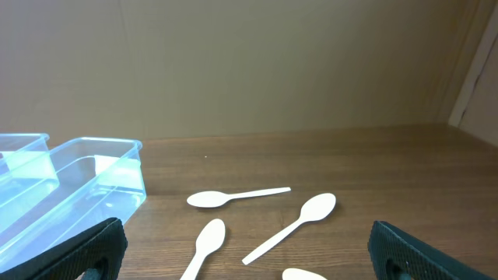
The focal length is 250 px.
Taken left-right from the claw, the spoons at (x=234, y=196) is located 2.2 centimetres left.
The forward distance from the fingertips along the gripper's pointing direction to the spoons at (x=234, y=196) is 26.3 centimetres.
